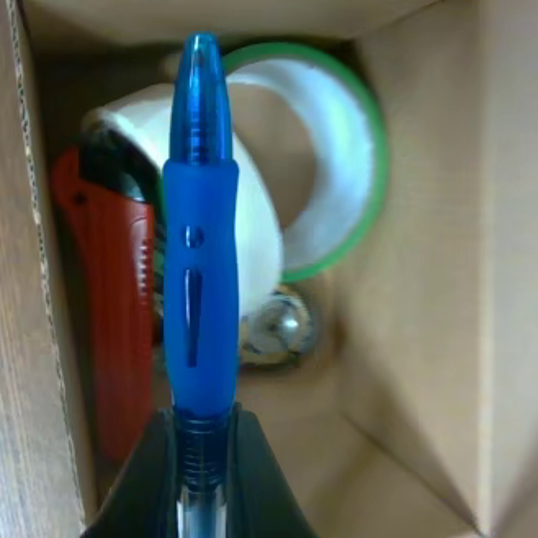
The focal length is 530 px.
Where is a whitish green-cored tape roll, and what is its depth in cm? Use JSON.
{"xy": [324, 90], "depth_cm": 21.9}
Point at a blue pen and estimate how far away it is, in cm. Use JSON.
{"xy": [200, 172], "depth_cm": 8.3}
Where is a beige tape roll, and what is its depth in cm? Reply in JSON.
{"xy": [134, 115], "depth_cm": 16.6}
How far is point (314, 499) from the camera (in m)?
0.22
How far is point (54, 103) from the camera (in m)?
0.22
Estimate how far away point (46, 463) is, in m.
0.24
